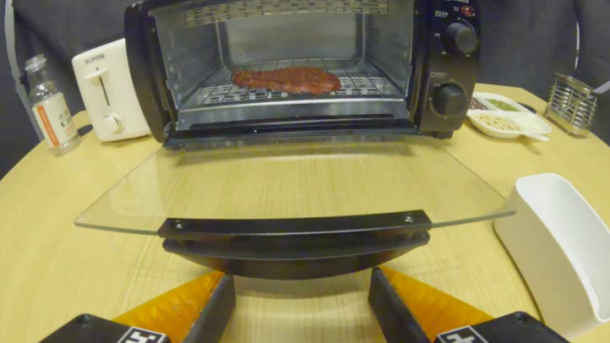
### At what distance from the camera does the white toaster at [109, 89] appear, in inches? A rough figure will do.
roughly 11 in

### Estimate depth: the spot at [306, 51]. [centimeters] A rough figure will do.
roughly 43 cm

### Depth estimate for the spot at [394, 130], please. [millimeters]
roughly 266 mm

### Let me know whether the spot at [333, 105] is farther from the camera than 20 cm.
yes

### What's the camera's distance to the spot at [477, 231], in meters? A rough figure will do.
roughly 0.19 m

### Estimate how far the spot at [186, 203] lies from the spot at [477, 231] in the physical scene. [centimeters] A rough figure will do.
roughly 25 cm

